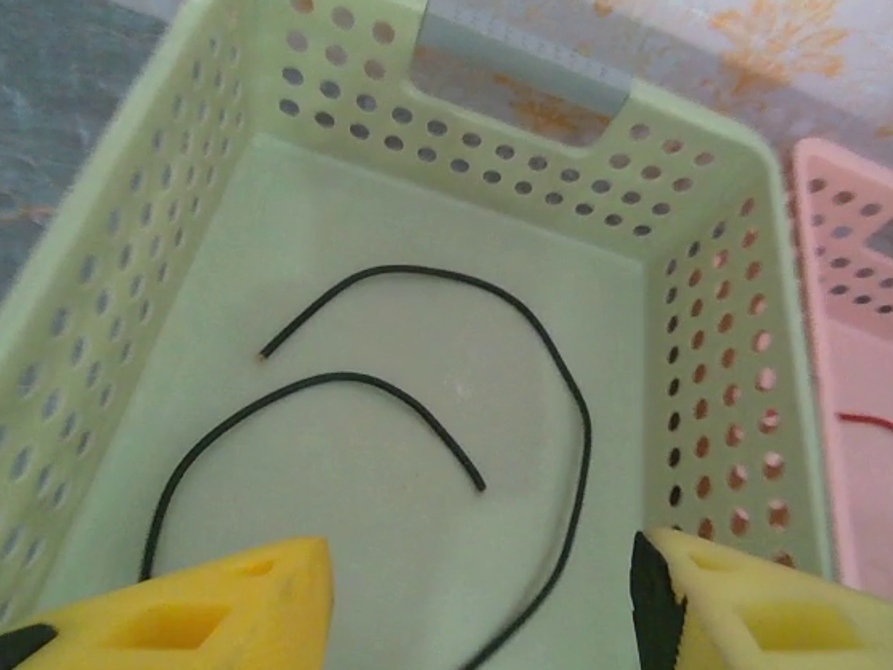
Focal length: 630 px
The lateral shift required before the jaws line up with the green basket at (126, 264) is 9.9cm left.
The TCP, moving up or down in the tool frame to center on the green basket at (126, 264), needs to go 1.2cm up.
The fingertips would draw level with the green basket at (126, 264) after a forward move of 9.5cm.
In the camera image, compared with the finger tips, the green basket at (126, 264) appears higher.
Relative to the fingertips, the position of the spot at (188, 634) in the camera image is lower.
